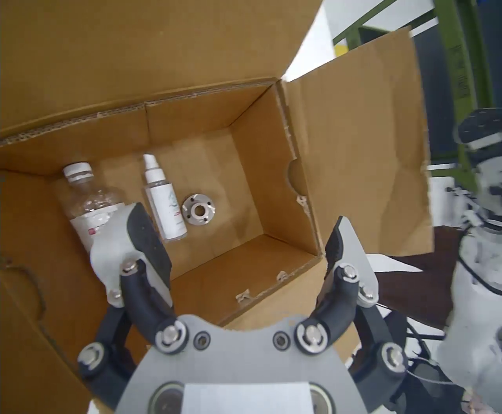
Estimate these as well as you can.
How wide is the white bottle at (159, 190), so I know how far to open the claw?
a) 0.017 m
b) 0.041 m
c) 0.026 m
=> b)
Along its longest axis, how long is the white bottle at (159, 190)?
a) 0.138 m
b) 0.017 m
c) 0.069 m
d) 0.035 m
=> a)
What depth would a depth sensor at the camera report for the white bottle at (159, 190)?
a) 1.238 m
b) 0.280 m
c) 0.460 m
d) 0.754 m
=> b)
